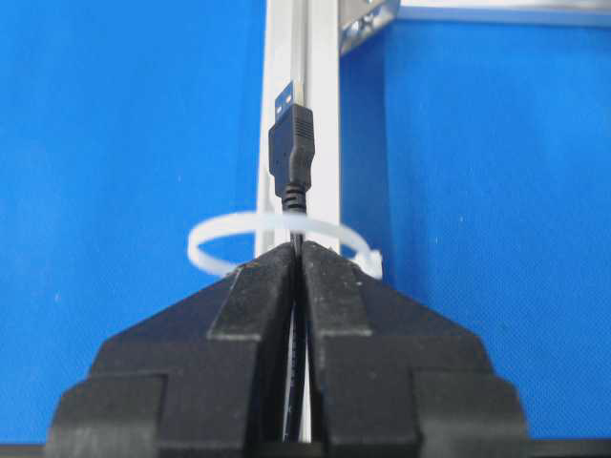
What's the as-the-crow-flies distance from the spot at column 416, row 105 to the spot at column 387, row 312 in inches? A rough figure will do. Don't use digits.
Seven inches

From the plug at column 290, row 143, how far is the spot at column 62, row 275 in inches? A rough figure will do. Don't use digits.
Five inches

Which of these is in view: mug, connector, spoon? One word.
Connector

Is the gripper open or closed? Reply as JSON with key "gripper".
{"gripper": "closed"}

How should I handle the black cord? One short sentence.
Hold it gently and avoid bending it sharply.

